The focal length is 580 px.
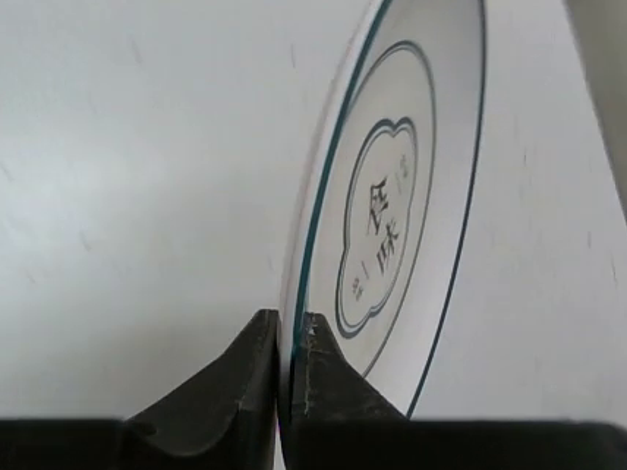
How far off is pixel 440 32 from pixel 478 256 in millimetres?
454

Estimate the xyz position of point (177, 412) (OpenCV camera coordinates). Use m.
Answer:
(-0.019, 0.025, 0.081)

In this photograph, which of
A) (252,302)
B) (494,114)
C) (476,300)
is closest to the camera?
(252,302)

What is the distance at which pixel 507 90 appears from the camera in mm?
691

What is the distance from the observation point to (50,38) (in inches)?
17.12

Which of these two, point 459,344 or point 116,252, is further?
point 459,344

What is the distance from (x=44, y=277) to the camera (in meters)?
0.395

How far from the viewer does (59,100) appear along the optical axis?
1.402ft

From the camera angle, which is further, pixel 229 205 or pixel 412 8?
pixel 229 205

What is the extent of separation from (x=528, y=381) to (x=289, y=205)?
324 millimetres

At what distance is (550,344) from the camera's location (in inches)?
24.98

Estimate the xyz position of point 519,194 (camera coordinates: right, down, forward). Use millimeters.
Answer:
(236, -47, 662)

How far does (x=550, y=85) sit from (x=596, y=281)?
25.4cm

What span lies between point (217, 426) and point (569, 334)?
66.2 centimetres

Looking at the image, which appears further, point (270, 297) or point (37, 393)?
point (270, 297)

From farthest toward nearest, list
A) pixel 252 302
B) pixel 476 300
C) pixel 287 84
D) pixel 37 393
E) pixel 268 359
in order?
1. pixel 476 300
2. pixel 287 84
3. pixel 252 302
4. pixel 37 393
5. pixel 268 359

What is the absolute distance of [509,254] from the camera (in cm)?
63.1

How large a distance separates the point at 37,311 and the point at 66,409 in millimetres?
70

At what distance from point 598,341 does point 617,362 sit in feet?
0.140

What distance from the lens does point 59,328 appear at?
392mm

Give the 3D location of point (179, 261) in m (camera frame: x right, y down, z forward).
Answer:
(-0.103, 0.021, 0.444)

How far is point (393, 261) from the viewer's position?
0.208 meters

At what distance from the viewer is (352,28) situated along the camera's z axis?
0.587 metres
